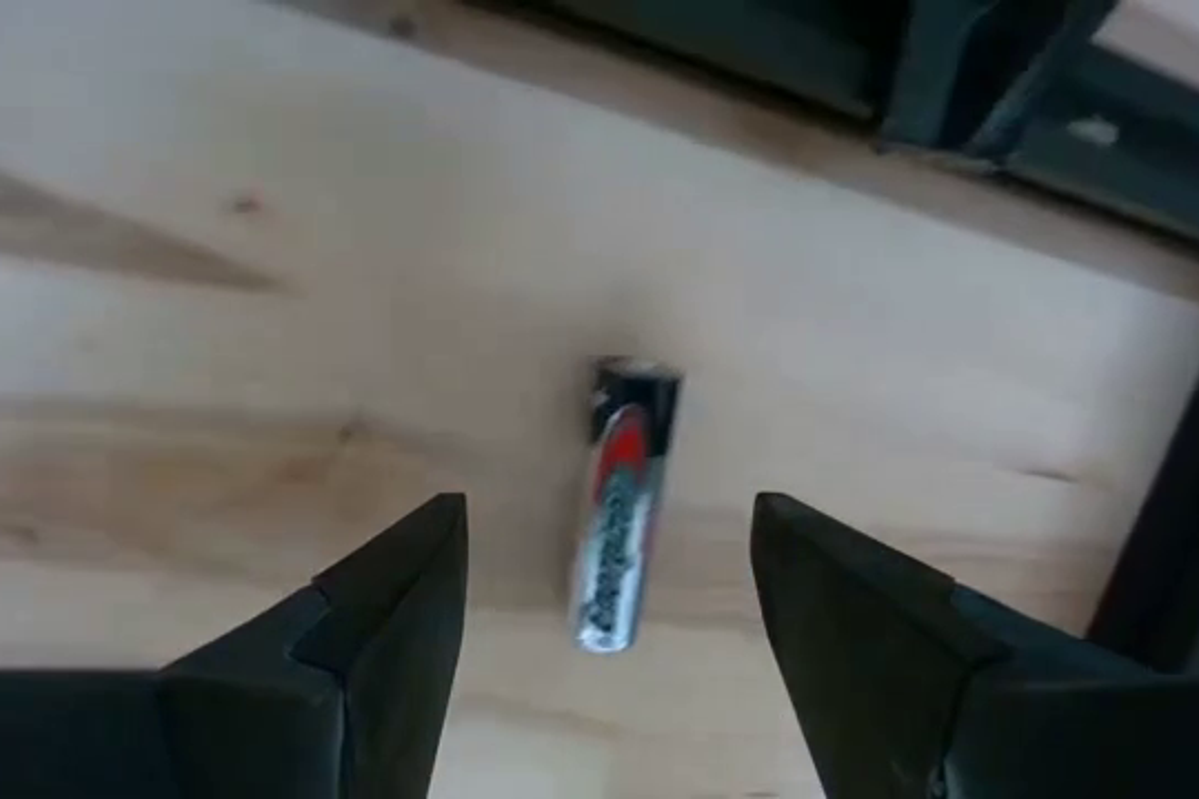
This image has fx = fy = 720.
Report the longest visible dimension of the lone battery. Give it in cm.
5
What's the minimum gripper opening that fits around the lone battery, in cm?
1
